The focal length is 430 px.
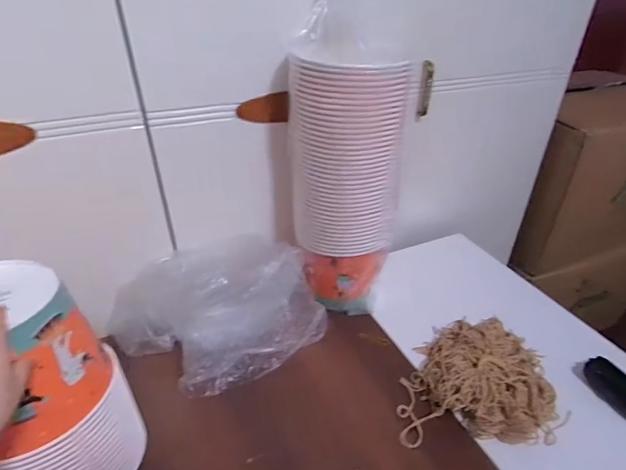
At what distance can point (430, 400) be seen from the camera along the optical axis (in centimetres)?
62.7

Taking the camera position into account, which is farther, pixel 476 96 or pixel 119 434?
pixel 476 96

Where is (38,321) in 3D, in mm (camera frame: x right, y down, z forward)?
(-250, 80, 425)

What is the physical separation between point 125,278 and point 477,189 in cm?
102.6

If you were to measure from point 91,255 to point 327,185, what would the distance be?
0.517 metres

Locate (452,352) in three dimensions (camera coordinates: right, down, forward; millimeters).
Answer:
(217, 182, 643)

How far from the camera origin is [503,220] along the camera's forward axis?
4.268ft

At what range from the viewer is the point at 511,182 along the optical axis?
1212 millimetres

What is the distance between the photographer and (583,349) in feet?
2.582

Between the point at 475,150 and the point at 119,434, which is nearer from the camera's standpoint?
the point at 119,434

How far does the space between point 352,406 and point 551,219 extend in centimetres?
93.1

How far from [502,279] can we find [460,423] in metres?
0.450

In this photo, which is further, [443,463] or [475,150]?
[475,150]

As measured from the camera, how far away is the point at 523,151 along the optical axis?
1.134m

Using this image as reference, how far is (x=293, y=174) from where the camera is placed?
70.6 centimetres

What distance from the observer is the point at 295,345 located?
0.703 metres

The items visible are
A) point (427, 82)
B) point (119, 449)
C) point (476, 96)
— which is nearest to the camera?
point (119, 449)

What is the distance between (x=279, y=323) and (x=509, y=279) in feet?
1.773

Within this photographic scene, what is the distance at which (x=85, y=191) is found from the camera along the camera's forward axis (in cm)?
87.4

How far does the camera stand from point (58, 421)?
1.499 ft

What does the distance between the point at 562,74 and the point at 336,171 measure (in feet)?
2.227

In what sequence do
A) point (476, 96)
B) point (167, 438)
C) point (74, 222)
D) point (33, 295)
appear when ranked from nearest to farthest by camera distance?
point (33, 295) → point (167, 438) → point (74, 222) → point (476, 96)

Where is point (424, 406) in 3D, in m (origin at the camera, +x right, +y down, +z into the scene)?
(0.168, 0.257, 0.626)
